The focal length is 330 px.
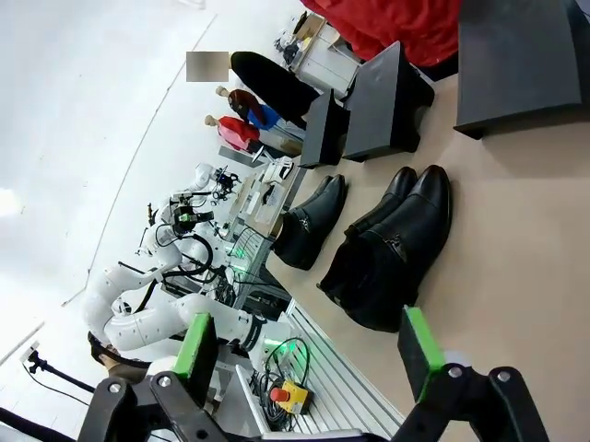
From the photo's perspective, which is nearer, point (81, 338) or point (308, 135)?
point (308, 135)

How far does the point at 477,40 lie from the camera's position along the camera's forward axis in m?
0.386

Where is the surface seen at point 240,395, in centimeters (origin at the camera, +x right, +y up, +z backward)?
(-21.1, -63.7, -114.4)

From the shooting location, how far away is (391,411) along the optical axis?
1.842 feet

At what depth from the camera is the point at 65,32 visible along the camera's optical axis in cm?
325.3

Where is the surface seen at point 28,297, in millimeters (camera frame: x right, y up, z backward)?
(-3725, -981, -3502)

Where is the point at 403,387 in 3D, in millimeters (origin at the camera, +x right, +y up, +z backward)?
(144, -215, -398)

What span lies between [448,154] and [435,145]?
0.174 ft

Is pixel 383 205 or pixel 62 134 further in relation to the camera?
pixel 62 134

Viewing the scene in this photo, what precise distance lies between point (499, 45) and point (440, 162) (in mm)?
236

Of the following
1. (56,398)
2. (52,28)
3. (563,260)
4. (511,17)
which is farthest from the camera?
(52,28)

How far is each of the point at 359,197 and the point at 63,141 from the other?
4.552 meters

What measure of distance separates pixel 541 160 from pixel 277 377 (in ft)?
3.142

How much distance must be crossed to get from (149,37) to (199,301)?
4.252 metres

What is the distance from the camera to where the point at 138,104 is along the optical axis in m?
3.964

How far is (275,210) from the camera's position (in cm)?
214.2

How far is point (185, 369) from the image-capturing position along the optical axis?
10.4cm

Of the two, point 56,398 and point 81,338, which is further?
point 81,338

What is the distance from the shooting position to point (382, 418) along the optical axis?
569 mm

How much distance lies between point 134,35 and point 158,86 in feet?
2.780

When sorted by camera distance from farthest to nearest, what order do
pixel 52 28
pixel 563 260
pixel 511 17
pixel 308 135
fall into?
pixel 52 28, pixel 308 135, pixel 511 17, pixel 563 260

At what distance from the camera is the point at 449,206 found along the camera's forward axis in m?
0.460

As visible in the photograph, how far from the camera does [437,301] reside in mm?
419
